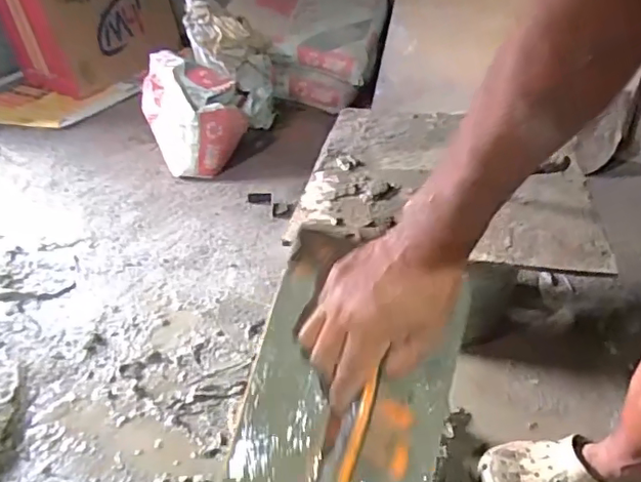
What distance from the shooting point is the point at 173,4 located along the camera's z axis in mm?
2537

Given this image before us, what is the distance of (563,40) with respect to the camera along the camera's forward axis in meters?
0.356

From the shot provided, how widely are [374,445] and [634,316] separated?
0.927 m

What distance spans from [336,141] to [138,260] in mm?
586

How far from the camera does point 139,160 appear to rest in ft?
5.860

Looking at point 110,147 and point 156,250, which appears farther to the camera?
point 110,147

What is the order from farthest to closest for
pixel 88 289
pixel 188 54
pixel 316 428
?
pixel 188 54, pixel 88 289, pixel 316 428

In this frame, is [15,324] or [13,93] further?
[13,93]

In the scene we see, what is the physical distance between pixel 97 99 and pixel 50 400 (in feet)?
4.658

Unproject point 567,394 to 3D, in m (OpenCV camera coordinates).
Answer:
(0.459, 0.284, 1.069)

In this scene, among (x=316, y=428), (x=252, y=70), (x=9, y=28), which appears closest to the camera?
(x=316, y=428)

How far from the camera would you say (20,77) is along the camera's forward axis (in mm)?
2208

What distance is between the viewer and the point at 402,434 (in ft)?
1.523

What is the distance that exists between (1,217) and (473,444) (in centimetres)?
129.5

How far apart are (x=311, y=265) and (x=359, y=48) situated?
1.669 m

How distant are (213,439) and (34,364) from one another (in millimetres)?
411

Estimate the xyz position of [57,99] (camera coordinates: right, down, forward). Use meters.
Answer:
(-0.980, -0.525, 2.148)

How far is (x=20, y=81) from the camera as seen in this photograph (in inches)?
87.34

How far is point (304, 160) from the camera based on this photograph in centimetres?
184.7

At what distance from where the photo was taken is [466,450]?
0.947m

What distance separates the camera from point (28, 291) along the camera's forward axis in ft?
4.239

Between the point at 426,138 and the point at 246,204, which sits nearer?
the point at 426,138

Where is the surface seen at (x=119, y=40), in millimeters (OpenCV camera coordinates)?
(-835, -831, 2389)
